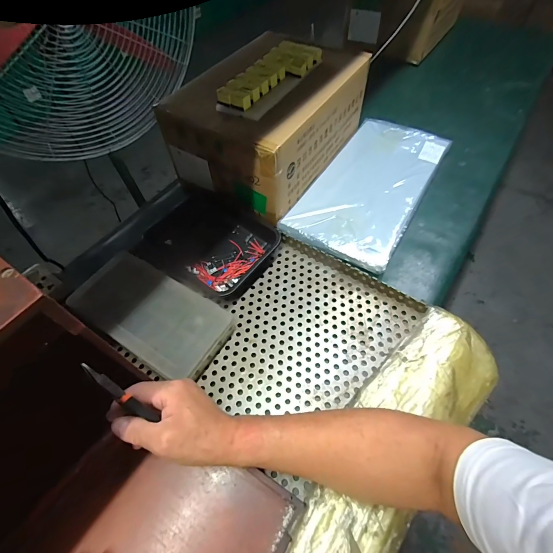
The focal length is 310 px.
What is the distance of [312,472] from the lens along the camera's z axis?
1.073ft

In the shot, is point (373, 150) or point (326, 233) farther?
point (373, 150)

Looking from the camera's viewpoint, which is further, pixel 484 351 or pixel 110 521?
pixel 484 351

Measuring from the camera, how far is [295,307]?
526mm

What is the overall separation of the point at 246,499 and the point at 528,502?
11.23 inches

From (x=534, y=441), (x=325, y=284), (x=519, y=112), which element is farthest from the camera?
(x=534, y=441)

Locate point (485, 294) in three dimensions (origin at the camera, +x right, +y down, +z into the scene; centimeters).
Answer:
(111.2, 9.7, 166.1)

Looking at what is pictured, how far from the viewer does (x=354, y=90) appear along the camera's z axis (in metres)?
0.69

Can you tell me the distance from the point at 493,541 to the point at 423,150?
72.5cm

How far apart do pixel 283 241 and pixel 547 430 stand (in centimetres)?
135.1

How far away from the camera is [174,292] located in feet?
1.67

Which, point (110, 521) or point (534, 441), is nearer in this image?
point (110, 521)

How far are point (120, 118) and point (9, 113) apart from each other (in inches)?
13.22

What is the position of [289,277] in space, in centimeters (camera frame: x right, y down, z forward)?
(2.4, 0.2, 55.9)

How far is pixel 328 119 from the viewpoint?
2.080ft

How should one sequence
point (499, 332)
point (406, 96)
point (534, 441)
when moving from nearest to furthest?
point (406, 96) < point (534, 441) < point (499, 332)

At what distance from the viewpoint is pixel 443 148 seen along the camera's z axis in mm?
733

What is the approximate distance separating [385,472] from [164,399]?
0.24 m

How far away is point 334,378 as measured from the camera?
1.500 feet

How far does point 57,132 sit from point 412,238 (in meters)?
1.14

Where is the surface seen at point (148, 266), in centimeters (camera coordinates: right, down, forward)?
(-21.6, -1.7, 52.9)

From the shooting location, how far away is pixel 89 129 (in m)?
1.10

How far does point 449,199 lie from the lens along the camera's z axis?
0.68 m
